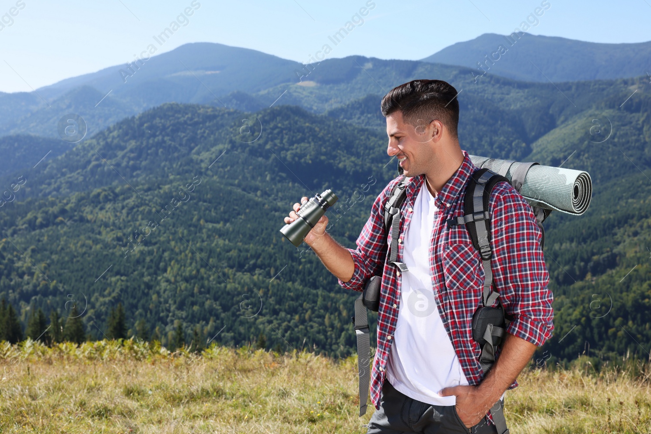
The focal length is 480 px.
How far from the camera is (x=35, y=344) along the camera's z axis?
846 centimetres

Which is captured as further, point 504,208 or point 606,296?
point 606,296

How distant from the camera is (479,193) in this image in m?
1.84

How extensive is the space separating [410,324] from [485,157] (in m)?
0.89

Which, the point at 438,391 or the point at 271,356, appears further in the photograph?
the point at 271,356

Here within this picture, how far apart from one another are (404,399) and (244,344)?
5643 millimetres

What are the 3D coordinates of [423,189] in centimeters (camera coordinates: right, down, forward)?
(44, -12, 213)

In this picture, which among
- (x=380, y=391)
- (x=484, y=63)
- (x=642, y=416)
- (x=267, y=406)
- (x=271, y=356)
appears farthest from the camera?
(x=484, y=63)

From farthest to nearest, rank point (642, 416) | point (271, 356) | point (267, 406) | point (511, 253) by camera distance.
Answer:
point (271, 356), point (267, 406), point (642, 416), point (511, 253)

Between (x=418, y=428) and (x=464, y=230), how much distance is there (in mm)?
825

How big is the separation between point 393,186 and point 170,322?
82894 millimetres

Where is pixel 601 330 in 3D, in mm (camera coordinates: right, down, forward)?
(32683, 13446, 56531)

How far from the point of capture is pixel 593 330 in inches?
2209

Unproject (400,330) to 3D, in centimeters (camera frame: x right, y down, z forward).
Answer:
(32, 48, 206)

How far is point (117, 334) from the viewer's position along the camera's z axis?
36108 mm

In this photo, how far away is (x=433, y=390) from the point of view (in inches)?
75.7

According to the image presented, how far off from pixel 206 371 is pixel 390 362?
12.2 ft

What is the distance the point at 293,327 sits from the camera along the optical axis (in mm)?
67947

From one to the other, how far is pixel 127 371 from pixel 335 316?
6384cm

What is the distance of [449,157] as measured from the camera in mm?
2031

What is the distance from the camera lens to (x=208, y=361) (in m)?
5.98

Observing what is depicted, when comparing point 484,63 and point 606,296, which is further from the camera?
point 606,296

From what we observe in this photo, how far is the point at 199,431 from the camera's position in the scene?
3663 millimetres
